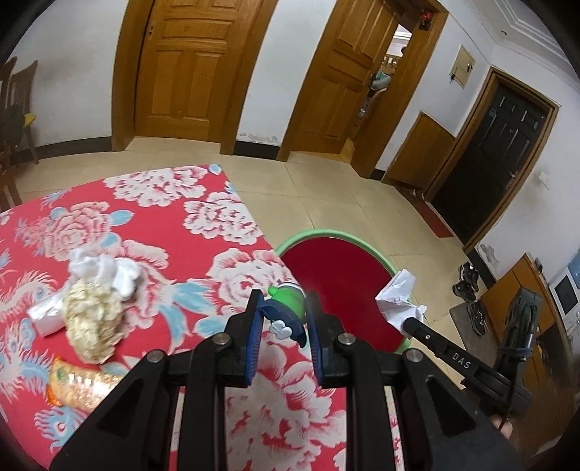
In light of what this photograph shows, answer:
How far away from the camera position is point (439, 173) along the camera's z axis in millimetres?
2102

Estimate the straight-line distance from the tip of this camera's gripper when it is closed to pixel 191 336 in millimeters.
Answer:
113

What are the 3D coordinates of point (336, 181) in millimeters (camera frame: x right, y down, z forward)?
(407, -490, 1795)

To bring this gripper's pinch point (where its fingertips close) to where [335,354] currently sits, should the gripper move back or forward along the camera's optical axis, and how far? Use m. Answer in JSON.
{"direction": "back", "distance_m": 0.059}

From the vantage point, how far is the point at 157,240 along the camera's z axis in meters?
0.237

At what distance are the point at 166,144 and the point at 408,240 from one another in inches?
79.42

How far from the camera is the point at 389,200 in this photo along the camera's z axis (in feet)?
6.283

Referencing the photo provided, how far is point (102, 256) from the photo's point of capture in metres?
0.163

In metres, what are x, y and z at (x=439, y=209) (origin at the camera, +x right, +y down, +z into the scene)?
(1.870, -0.367, 2.267)

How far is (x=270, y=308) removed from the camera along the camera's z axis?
103 mm

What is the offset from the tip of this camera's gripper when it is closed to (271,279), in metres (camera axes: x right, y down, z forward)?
(-0.018, 0.011, 0.121)

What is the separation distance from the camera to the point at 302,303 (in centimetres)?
11.5

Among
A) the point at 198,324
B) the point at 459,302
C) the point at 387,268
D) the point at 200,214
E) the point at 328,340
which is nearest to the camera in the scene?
the point at 328,340

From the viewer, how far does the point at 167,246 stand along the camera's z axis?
236 millimetres

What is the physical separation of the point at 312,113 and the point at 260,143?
1.966ft

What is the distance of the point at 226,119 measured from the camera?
1.516 meters

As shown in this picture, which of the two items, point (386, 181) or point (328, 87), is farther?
point (386, 181)

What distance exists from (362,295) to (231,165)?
134.8 centimetres

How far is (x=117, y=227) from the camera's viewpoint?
0.227 meters

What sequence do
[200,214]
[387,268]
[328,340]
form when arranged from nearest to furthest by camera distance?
[328,340], [200,214], [387,268]

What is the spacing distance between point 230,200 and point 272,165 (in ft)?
4.607

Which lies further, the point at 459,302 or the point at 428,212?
the point at 428,212

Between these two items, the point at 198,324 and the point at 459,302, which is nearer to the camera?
the point at 198,324

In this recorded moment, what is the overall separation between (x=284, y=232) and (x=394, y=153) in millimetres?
1574

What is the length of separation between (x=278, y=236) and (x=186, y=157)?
0.927 m

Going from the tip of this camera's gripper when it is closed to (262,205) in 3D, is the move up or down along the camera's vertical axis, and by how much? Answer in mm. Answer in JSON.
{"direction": "up", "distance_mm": 232}

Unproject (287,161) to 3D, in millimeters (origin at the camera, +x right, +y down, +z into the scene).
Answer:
(0, -654, 1773)
